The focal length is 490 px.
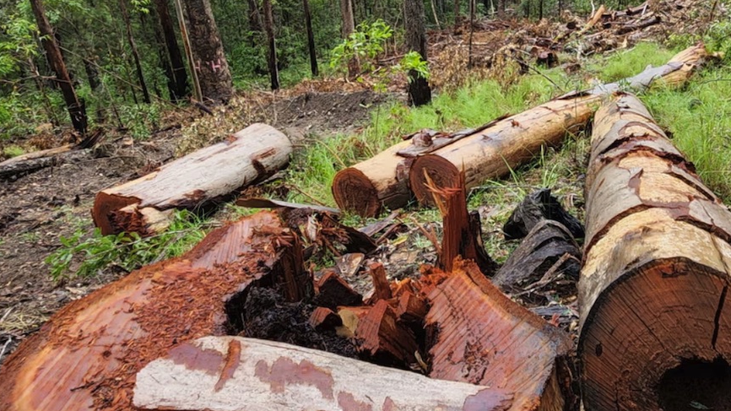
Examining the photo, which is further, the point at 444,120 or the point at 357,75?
the point at 357,75

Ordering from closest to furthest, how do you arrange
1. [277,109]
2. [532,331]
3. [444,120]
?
[532,331] < [444,120] < [277,109]

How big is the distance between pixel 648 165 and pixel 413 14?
5463 millimetres

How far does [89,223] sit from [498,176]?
3.76 m

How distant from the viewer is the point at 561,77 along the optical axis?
6868 mm

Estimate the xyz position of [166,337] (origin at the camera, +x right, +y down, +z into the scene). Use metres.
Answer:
(-0.48, 0.33, 1.52)

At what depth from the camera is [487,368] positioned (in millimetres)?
1221

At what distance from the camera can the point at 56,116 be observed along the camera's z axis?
15753 mm

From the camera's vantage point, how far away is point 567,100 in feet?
15.1

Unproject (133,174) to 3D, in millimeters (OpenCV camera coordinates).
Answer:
(-2598, -435, 6766)

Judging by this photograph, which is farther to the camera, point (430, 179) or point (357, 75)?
point (357, 75)

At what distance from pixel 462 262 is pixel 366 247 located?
1593 millimetres

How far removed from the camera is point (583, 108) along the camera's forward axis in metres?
4.38

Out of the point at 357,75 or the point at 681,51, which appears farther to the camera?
the point at 357,75

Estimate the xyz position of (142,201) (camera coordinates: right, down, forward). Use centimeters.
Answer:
(-159, -7, 432)

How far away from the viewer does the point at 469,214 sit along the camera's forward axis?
7.78 ft

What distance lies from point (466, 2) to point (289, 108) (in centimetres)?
2651

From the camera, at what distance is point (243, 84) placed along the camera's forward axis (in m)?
19.9

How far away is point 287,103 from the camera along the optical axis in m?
9.18

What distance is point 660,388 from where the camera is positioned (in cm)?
139

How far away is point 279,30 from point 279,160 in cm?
1899

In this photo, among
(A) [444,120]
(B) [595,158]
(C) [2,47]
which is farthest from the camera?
(C) [2,47]

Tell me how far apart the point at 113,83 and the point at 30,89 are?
534cm
